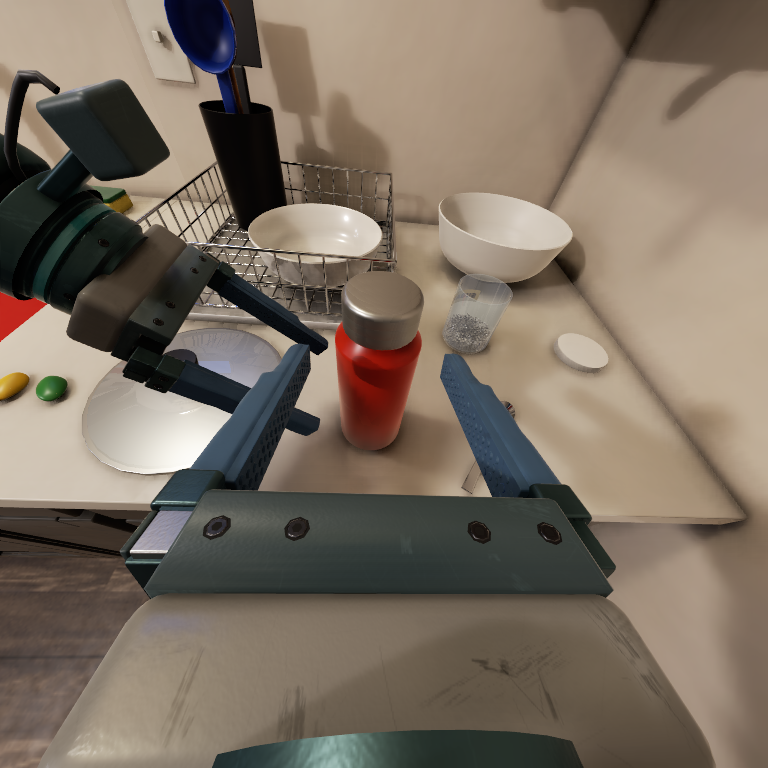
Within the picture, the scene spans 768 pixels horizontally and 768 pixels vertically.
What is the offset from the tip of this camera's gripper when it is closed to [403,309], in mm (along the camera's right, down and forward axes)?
(16, -33, 2)

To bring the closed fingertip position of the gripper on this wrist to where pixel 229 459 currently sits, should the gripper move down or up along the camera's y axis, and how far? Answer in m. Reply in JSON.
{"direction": "down", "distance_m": 0.036}

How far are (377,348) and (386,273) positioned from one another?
56 mm

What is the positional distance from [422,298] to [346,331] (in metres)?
0.056

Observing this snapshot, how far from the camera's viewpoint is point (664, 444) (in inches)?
13.45

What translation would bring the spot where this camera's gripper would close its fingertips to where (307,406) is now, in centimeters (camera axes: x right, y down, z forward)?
(-8.9, 4.1, 16.2)

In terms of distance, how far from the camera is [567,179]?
603mm

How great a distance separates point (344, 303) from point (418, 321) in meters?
0.051

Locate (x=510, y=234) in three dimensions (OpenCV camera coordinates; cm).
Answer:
(27.5, -32.5, 59.0)

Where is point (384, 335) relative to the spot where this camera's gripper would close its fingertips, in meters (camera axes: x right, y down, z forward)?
(0.004, -0.017, 0.006)

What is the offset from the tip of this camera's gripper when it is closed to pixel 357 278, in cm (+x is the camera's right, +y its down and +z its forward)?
(-1.4, -5.8, 1.9)

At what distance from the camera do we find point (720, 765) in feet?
0.998

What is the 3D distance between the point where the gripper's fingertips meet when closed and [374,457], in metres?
0.161

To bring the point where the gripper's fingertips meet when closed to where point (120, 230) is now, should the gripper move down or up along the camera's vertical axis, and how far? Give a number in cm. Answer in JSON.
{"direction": "up", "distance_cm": 6.6}

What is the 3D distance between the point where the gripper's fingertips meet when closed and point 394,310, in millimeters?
33

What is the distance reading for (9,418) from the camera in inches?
11.35

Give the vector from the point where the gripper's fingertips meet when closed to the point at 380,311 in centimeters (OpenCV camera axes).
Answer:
(0.2, -3.0, -0.1)

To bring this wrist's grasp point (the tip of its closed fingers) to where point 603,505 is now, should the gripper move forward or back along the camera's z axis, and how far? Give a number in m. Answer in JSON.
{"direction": "forward", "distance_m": 0.120}

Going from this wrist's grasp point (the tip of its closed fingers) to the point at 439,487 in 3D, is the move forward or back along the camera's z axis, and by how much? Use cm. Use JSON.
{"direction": "forward", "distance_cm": 11.6}

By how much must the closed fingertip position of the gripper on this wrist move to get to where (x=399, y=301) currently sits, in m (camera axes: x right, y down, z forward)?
(0.014, -0.039, 0.007)
